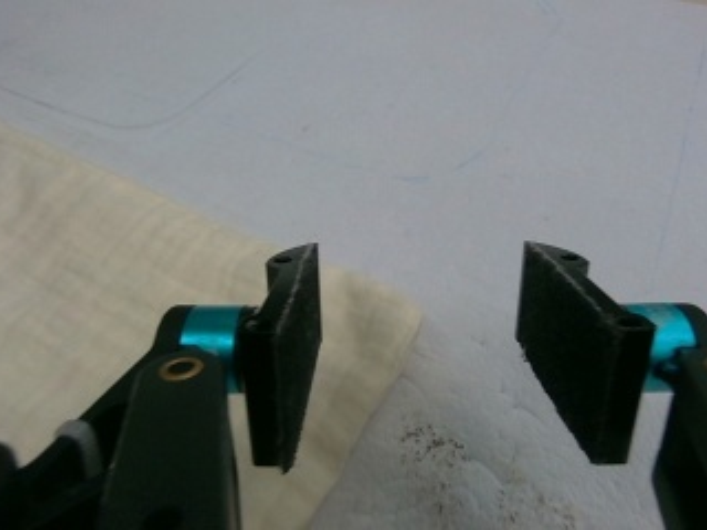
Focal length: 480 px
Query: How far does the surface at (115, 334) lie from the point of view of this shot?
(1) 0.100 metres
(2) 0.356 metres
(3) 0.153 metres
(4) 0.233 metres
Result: 3
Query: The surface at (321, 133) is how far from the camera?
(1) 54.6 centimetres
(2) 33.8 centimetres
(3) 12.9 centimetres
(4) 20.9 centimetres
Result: 4
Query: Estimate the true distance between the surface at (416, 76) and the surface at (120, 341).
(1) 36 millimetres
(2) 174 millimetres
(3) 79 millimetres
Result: 2
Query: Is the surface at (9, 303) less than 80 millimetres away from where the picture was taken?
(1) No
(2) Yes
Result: 1
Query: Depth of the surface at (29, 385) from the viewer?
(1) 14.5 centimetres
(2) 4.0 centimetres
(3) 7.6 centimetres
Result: 1
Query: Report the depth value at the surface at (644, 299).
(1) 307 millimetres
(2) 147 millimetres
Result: 2
